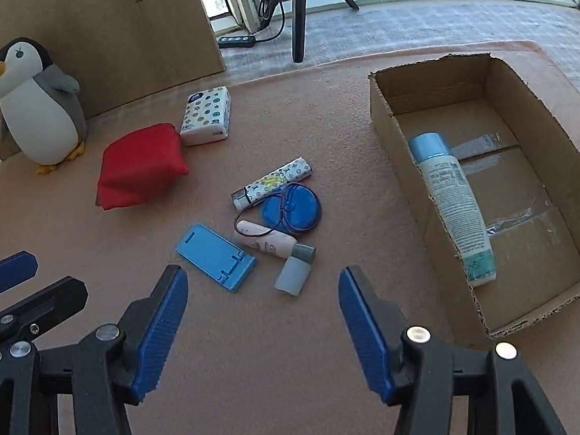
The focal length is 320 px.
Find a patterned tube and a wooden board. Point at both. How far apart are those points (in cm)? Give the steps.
Patterned tube: pixel (273, 181), depth: about 30.4 cm
Wooden board: pixel (82, 5), depth: about 34.7 cm
Gap across the image: about 37.8 cm
Depth gap = 34.7 - 30.4 = 4.3 cm
Total distance = sqrt(gap across the image^2 + depth gap^2) = sqrt(37.8^2 + 4.3^2) = 38.0 cm
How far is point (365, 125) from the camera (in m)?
0.329
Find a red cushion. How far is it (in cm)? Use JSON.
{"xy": [138, 174], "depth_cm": 30.5}
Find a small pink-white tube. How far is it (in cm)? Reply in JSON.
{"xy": [265, 240], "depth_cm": 26.8}
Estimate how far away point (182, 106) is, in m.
0.427
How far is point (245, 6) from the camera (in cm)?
45.6
